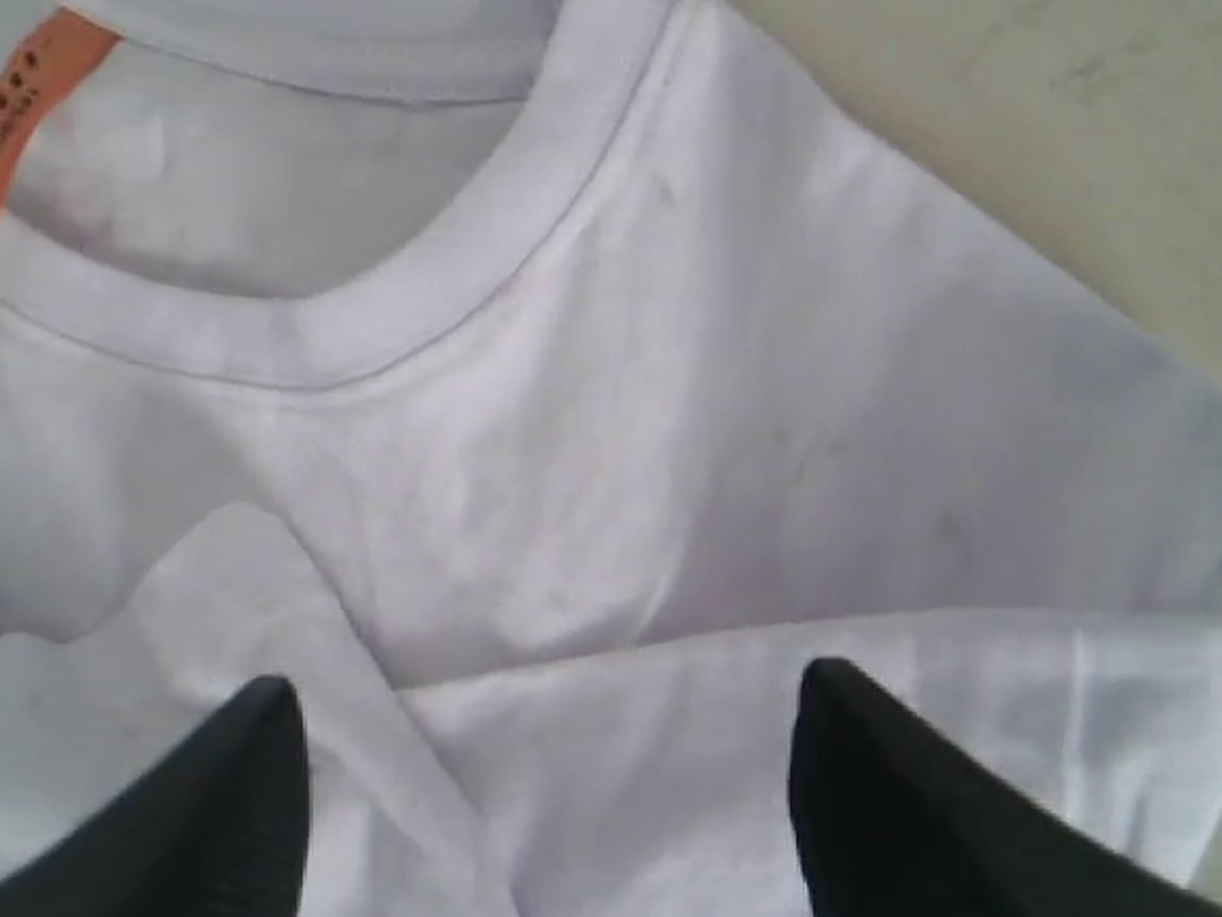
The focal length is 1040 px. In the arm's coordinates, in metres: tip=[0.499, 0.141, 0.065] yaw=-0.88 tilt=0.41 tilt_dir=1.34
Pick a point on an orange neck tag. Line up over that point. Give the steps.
Orange neck tag: pixel (43, 90)
Going straight down, the gripper lands at: (644, 641)
Gap right in the image: about -0.113 m
Gap up in the image: about 0.100 m
Image right, in the arm's axes = (cos(yaw), sin(yaw)) = (cos(-0.88), sin(-0.88)) = (0.637, -0.771)
Image up, in the arm's axes = (-sin(yaw), cos(yaw)) = (0.771, 0.637)
Move = gap right * image right + gap up * image up = -0.113 * (0.637, -0.771) + 0.100 * (0.771, 0.637) = (0.005, 0.151) m
Target = tip + move = (0.499, 0.141) + (0.005, 0.151) = (0.504, 0.292) m
Length of the move = sqrt(0.005^2 + 0.151^2) = 0.151 m
Lined up already (within 0.02 m)? 0.151 >= 0.02, so no
